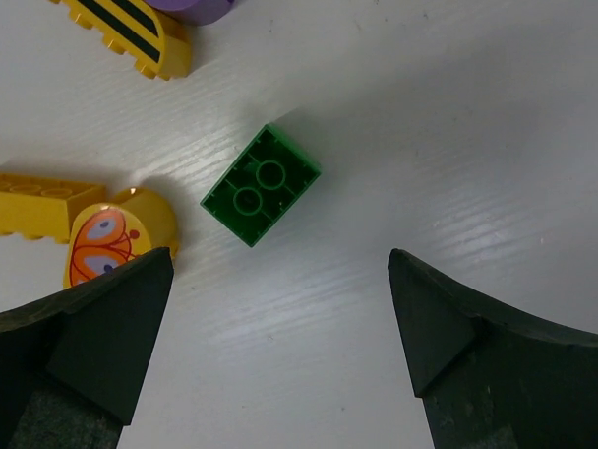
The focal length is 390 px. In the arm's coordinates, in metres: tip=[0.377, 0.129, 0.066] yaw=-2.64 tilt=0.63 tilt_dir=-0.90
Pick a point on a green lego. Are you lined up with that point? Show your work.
Green lego: pixel (272, 172)
Where the gripper would land if lowered vertically: (295, 222)
Gap right in the image ≈ -0.008 m
Gap up in the image ≈ 0.029 m
Image right, in the arm's axes = (cos(yaw), sin(yaw)) = (cos(-2.64), sin(-2.64)) = (-0.877, -0.481)
Image up, in the arm's axes = (-sin(yaw), cos(yaw)) = (0.481, -0.877)
Move = gap right * image right + gap up * image up = -0.008 * (-0.877, -0.481) + 0.029 * (0.481, -0.877) = (0.021, -0.022) m
Target = tip + move = (0.377, 0.129) + (0.021, -0.022) = (0.398, 0.107) m
Distance to move = sqrt(0.021^2 + (-0.022)^2) = 0.030 m
Lined up (within 0.02 m)? 0.030 >= 0.02, so no
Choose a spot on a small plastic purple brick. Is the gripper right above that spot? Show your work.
Small plastic purple brick: pixel (194, 0)
Where the gripper would land if lowered vertically: (295, 222)
Gap right in the image ≈ -0.035 m
Gap up in the image ≈ 0.097 m
Image right, in the arm's axes = (cos(yaw), sin(yaw)) = (cos(-2.64), sin(-2.64)) = (-0.877, -0.481)
Image up, in the arm's axes = (-sin(yaw), cos(yaw)) = (0.481, -0.877)
Move = gap right * image right + gap up * image up = -0.035 * (-0.877, -0.481) + 0.097 * (0.481, -0.877) = (0.077, -0.068) m
Target = tip + move = (0.377, 0.129) + (0.077, -0.068) = (0.454, 0.061) m
Distance to move = sqrt(0.077^2 + (-0.068)^2) = 0.103 m
Lined up (within 0.02 m)? 0.103 >= 0.02, so no
